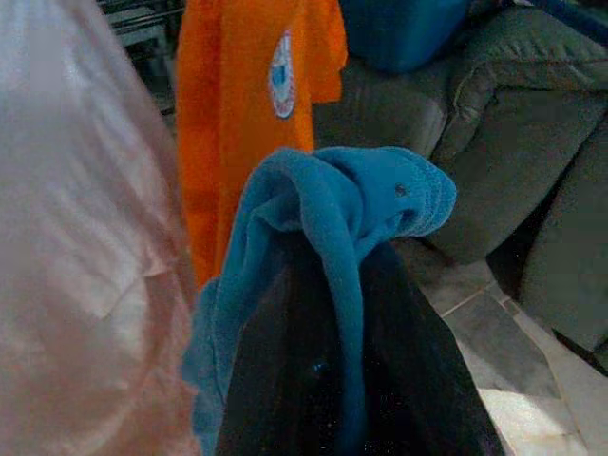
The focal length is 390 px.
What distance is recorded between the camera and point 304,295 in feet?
0.21

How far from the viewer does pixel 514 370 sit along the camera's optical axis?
2.580 ft

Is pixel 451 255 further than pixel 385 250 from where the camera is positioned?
Yes

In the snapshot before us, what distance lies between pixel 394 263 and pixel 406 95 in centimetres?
66.6

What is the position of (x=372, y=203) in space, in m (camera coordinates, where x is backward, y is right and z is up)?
(-0.080, 0.014, 0.005)

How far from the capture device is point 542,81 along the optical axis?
0.54m

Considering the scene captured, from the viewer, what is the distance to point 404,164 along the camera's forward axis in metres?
0.09

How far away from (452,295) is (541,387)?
0.797ft

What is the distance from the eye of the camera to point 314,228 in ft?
0.23

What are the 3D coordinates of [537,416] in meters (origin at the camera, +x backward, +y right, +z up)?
(-0.734, 0.443, -0.367)

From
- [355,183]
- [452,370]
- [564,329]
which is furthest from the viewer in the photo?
[564,329]

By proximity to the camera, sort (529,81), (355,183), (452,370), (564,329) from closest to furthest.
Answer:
(452,370)
(355,183)
(529,81)
(564,329)

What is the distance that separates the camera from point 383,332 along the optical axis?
2.43 inches

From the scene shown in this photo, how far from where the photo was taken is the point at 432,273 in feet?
3.05

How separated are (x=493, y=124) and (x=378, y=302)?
676 mm

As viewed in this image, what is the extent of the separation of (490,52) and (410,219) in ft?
1.94

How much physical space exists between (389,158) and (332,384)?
0.169ft

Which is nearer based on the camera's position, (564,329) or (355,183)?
(355,183)

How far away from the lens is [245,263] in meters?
0.10

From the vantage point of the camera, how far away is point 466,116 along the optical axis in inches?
25.46

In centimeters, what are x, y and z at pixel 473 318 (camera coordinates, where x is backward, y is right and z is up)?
(-85.6, 37.3, -20.8)

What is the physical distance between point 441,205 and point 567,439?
0.86m
